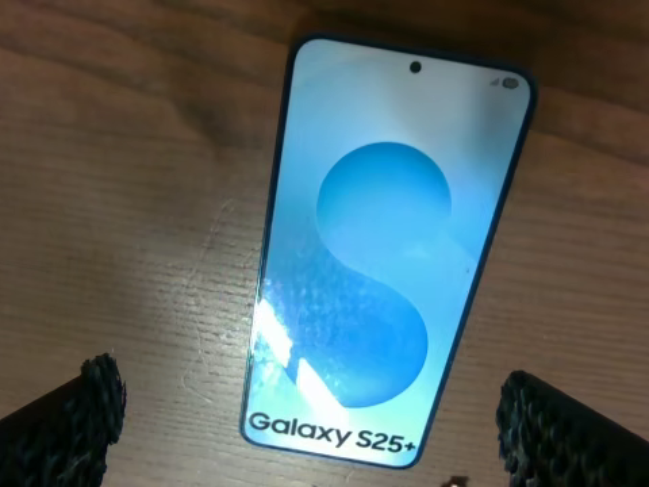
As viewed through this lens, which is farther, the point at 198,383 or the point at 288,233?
the point at 198,383

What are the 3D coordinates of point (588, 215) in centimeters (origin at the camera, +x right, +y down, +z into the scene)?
(9.1, -0.9, 15.3)

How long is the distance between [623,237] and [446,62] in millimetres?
89

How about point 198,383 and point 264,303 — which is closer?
point 264,303

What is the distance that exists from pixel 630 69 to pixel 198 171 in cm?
14.1

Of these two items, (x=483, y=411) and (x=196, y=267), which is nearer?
(x=196, y=267)

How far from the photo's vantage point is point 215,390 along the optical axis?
178mm

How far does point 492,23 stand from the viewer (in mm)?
133

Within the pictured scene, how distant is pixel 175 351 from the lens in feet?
0.566

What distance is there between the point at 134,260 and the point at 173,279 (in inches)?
0.62

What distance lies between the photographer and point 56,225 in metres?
0.155

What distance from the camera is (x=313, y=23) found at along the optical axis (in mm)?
134

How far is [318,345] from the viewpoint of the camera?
16.1 centimetres

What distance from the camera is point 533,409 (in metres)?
0.089

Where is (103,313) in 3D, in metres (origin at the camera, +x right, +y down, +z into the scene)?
(-0.086, 0.027, 0.167)

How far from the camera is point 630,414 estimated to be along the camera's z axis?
18.1 centimetres

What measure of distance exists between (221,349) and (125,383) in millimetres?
44
